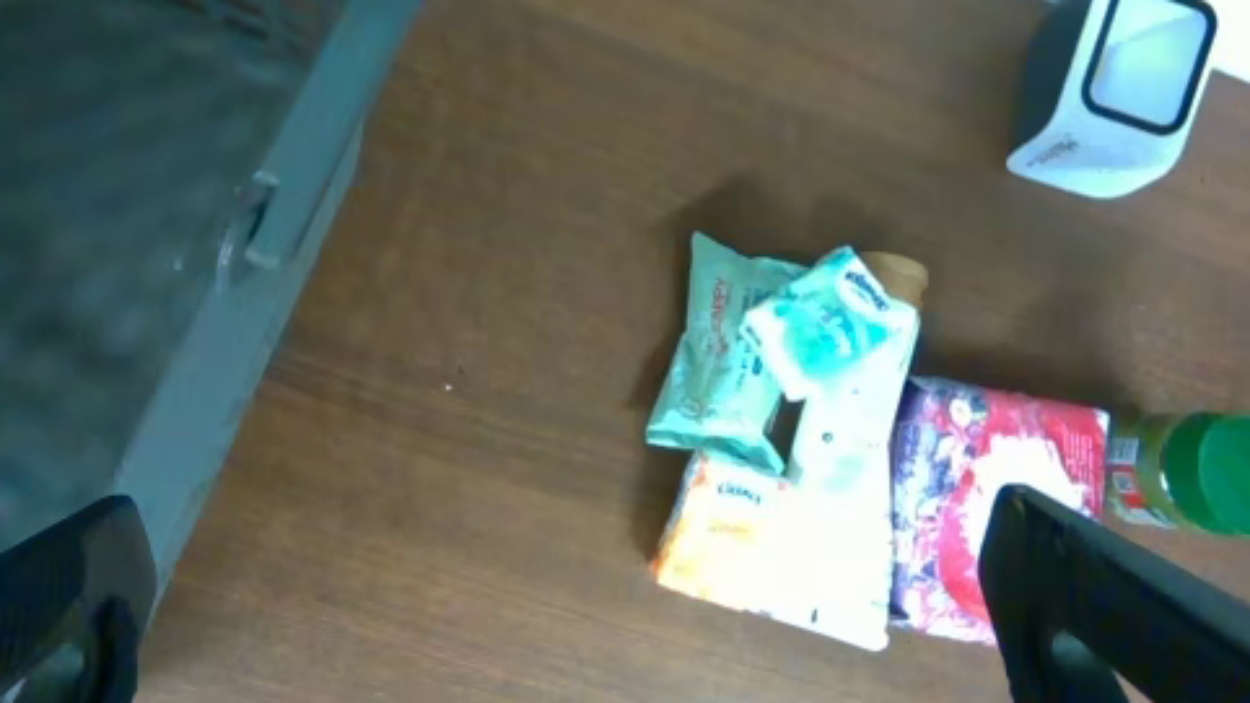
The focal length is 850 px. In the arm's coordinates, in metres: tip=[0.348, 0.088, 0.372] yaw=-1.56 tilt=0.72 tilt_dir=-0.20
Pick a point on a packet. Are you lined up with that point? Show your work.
Packet: at (717, 403)
Spot straight below the gripper: (445, 469)
Offset right in the picture ≈ 0.144 m
Offset up in the picture ≈ 0.036 m
Picture right, in the arm's axes = (cos(yaw), sin(yaw)) = (cos(-1.56), sin(-1.56)) = (0.011, -1.000)
Picture up, in the arm's axes = (-sin(yaw), cos(yaw)) = (1.000, 0.011)
Move = offset right × picture right + offset up × picture up = 0.144 × (0.011, -1.000) + 0.036 × (1.000, 0.011) = (0.038, -0.144) m
New position = tip + move = (0.348, 0.088) + (0.038, -0.144) = (0.386, -0.056) m
Distance to move = √(0.038² + (-0.144)²) = 0.149 m
Lined up (within 0.02 m)? 0.149 ≥ 0.02, so no
